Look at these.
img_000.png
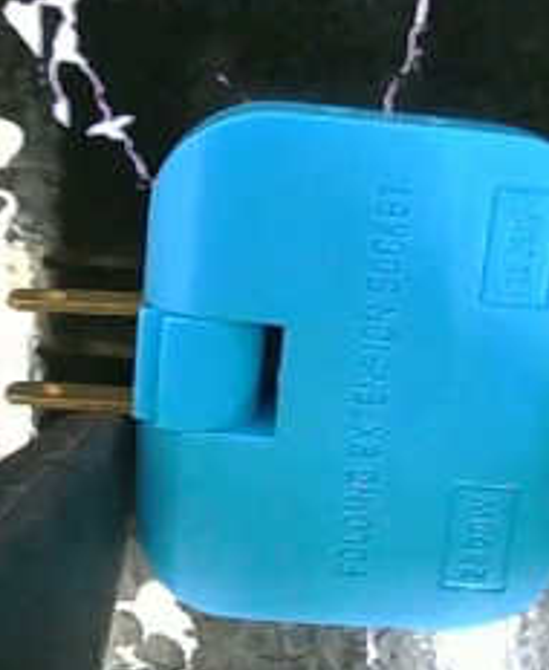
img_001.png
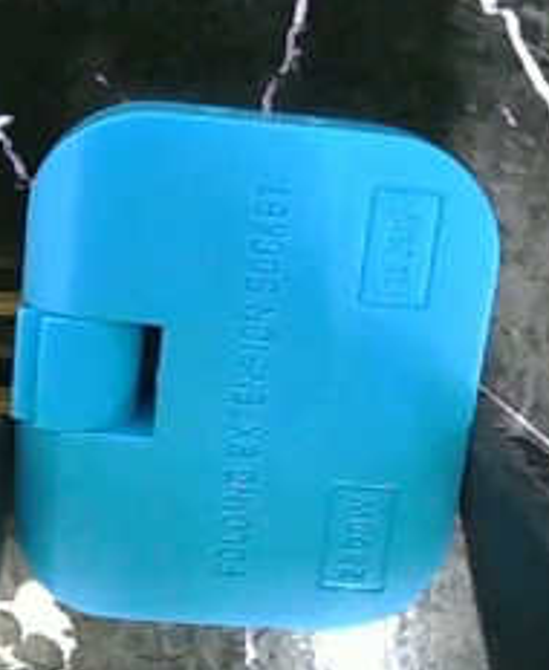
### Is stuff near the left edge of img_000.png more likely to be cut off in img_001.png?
Yes

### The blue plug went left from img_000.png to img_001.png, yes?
Yes

